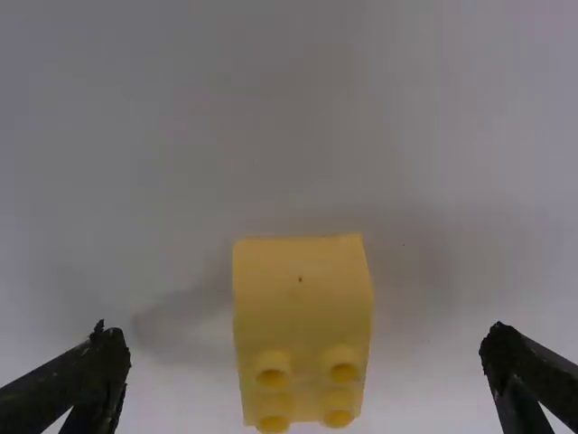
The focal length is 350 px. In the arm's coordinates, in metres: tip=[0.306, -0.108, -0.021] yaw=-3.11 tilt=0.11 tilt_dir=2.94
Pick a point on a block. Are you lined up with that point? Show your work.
Block: pixel (303, 293)
Going straight down, the gripper lands at: (298, 348)
Error right in the picture: about 0.000 m
Error up in the picture: about 0.025 m
Picture right, in the arm's axes = (cos(yaw), sin(yaw)) = (cos(-3.11), sin(-3.11)) = (-1.000, -0.032)
Picture up, in the arm's axes = (-sin(yaw), cos(yaw)) = (0.032, -1.000)
Move = error right * picture right + error up * picture up = 0.000 * (-1.000, -0.032) + 0.025 * (0.032, -1.000) = (0.001, -0.025) m
Goal = tip + move = (0.306, -0.108) + (0.001, -0.025) = (0.307, -0.133) m
Distance to move = sqrt(0.001^2 + (-0.025)^2) = 0.025 m
Lined up (within 0.02 m)? 0.025 >= 0.02, so no
